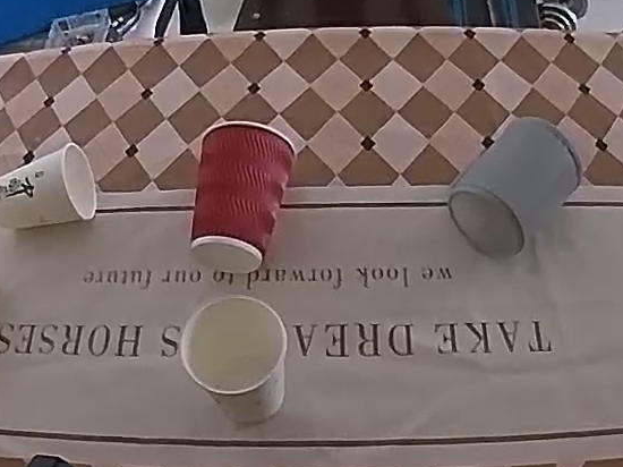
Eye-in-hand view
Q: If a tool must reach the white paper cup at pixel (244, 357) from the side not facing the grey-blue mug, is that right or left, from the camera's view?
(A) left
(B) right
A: (A)
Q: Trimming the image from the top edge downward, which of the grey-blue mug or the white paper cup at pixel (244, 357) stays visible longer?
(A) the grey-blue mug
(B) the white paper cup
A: (B)
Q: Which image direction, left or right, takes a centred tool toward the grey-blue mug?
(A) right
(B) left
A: (A)
